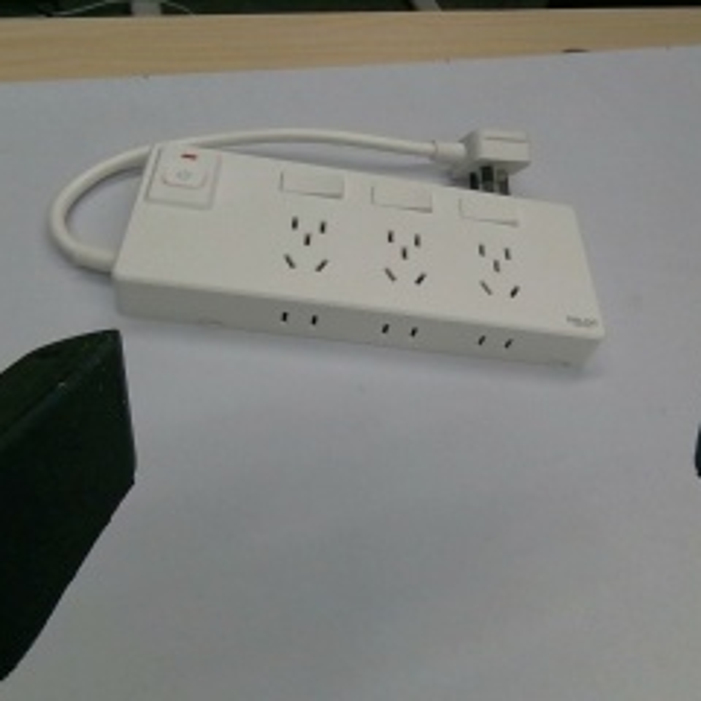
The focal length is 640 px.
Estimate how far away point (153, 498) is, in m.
0.228
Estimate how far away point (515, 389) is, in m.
0.285
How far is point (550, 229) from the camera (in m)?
0.314
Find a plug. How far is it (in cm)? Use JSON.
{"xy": [495, 150], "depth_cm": 33.0}
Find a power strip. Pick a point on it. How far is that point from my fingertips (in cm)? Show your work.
Where the fingertips would meet: at (430, 362), depth ~ 11.2 cm
Power strip: at (281, 246), depth ~ 27.5 cm
Forward = object depth - fingertip depth = 27.5 - 11.2 = 16.3 cm
Right of the fingertips ~ -5.0 cm
Down from the fingertips ~ -4.7 cm
Straight-line distance = sqrt(forward**2 + right**2 + down**2) = sqrt(16.3**2 + (-5.0)**2 + (-4.7)**2) = 17.7 cm
